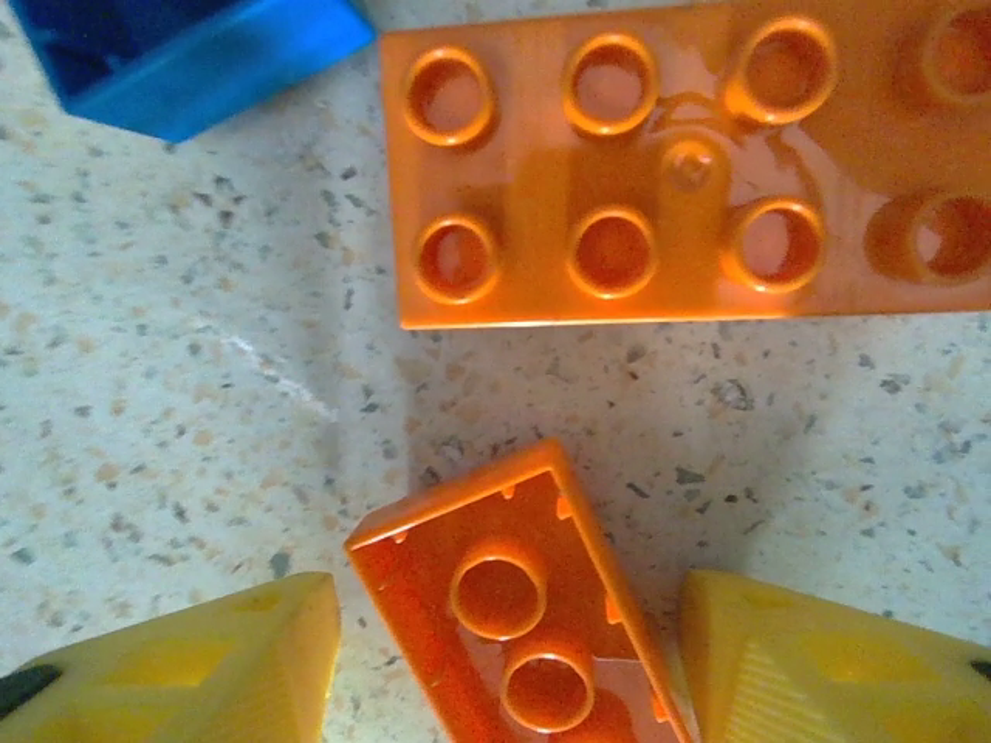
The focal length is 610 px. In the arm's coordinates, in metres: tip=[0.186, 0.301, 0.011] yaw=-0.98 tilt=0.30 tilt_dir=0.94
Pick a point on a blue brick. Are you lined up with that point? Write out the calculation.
Blue brick: at (186, 47)
Where the gripper would land: (506, 602)
Error right in the picture ≈ -0.029 m
Error up in the picture ≈ 0.072 m
Picture right, in the arm's axes = (cos(yaw), sin(yaw)) = (cos(-0.98), sin(-0.98)) = (0.557, -0.830)
Picture up, in the arm's axes = (-sin(yaw), cos(yaw)) = (0.830, 0.557)
Move = error right × picture right + error up × picture up = -0.029 × (0.557, -0.830) + 0.072 × (0.830, 0.557) = (0.044, 0.064) m
New position = tip + move = (0.186, 0.301) + (0.044, 0.064) = (0.230, 0.365) m
Length of the move = √(0.044² + 0.064²) = 0.078 m
Lined up (within 0.02 m)? 0.078 ≥ 0.02, so no
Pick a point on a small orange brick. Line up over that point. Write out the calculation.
Small orange brick: at (517, 618)
Where the gripper would land: (506, 602)
Error right in the picture ≈ 0.002 m
Error up in the picture ≈ 0.003 m
Picture right, in the arm's axes = (cos(yaw), sin(yaw)) = (cos(-0.98), sin(-0.98)) = (0.557, -0.830)
Picture up, in the arm's axes = (-sin(yaw), cos(yaw)) = (0.830, 0.557)
Move = error right × picture right + error up × picture up = 0.002 × (0.557, -0.830) + 0.003 × (0.830, 0.557) = (0.004, 0.000) m
New position = tip + move = (0.186, 0.301) + (0.004, 0.000) = (0.190, 0.301) m
Length of the move = √(0.004² + 0.000²) = 0.004 m
Lined up to begin with (within 0.02 m)? 0.004 < 0.02, so yes
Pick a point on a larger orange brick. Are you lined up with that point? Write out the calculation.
Larger orange brick: at (680, 169)
Where the gripper would land: (506, 602)
Error right in the picture ≈ 0.021 m
Error up in the picture ≈ 0.060 m
Picture right, in the arm's axes = (cos(yaw), sin(yaw)) = (cos(-0.98), sin(-0.98)) = (0.557, -0.830)
Picture up, in the arm's axes = (-sin(yaw), cos(yaw)) = (0.830, 0.557)
Move = error right × picture right + error up × picture up = 0.021 × (0.557, -0.830) + 0.060 × (0.830, 0.557) = (0.061, 0.016) m
New position = tip + move = (0.186, 0.301) + (0.061, 0.016) = (0.247, 0.317) m
Length of the move = √(0.061² + 0.016²) = 0.063 m
Lined up (within 0.02 m)? 0.063 ≥ 0.02, so no
